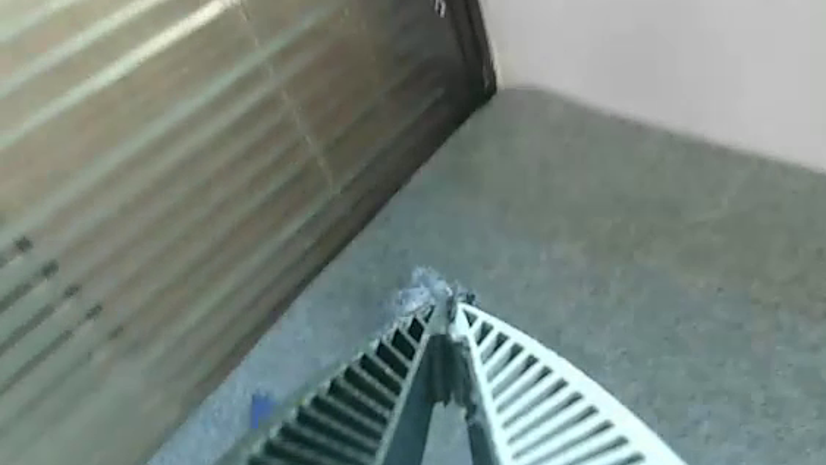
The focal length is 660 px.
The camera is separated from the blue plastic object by 476 millimetres.
